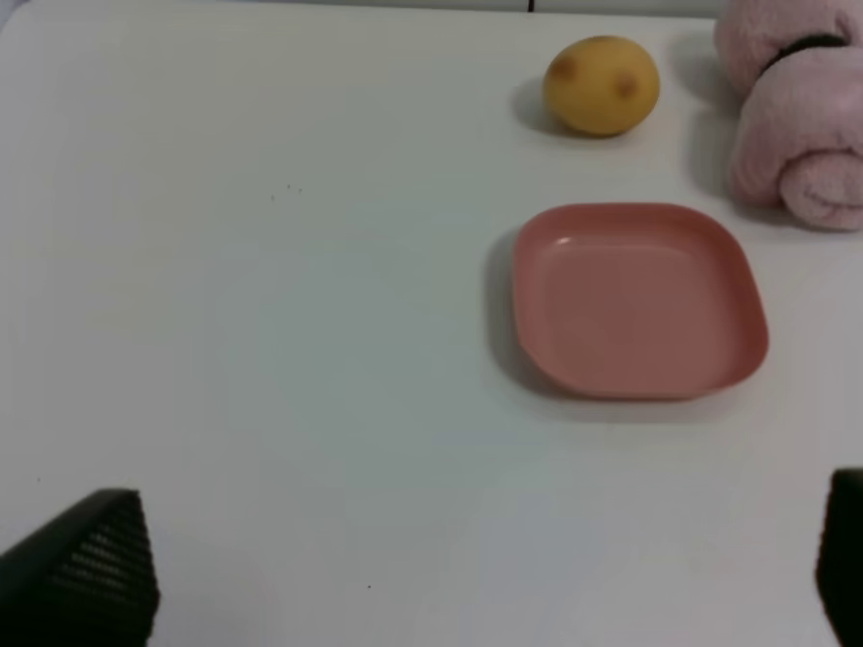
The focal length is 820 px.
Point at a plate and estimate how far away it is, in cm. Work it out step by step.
Pixel: (635, 301)
Edges: (514, 301), (761, 301)
Size in pixels = 761 - 514 = 247 px
True size ≈ 13.4 cm
Depth = focal length · true size / size in pixels = 820 · 13.4 / 247 = 44.5 cm
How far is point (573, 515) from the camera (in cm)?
38.1
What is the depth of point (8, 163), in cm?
52.1
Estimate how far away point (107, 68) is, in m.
0.588
